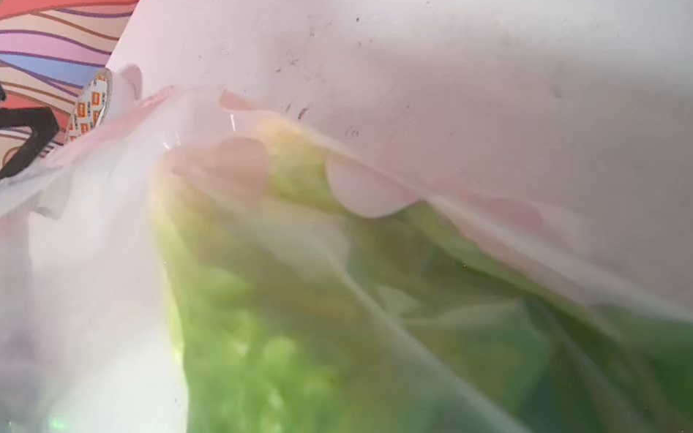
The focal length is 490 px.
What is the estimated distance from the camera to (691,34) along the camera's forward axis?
16.8 centimetres

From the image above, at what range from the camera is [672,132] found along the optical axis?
0.164 meters

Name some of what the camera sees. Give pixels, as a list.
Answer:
- leaves (292,388)

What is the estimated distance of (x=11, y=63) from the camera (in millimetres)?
462

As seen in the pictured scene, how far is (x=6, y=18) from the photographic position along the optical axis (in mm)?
441

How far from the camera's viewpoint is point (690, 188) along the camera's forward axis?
158 millimetres

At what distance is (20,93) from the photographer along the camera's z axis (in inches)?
18.90

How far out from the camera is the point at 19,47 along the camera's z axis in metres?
0.460
